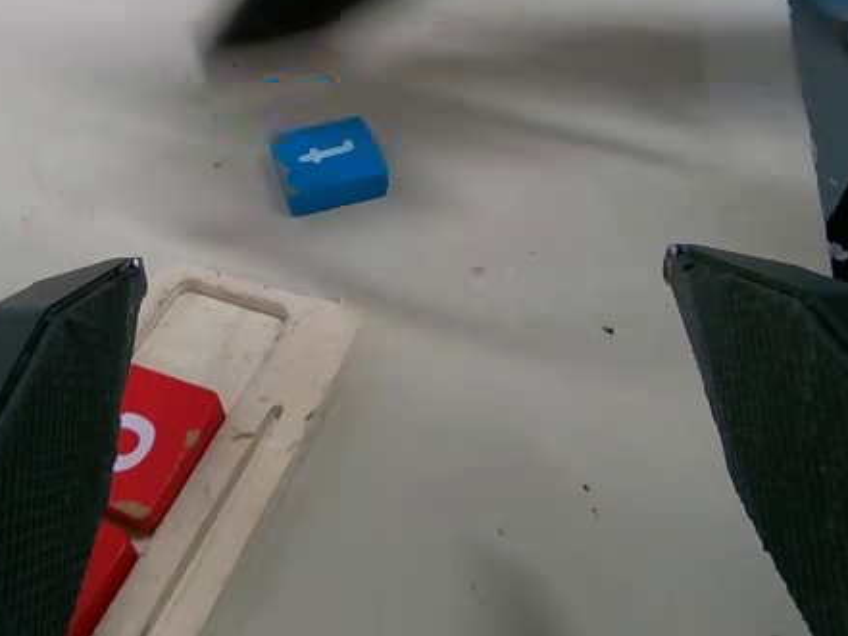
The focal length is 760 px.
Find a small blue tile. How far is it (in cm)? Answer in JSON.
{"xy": [329, 164], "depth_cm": 22.3}
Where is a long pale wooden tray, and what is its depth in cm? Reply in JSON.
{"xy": [266, 346], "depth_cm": 18.7}
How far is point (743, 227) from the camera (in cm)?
20.5
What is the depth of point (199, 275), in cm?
20.5
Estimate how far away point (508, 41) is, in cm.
28.2
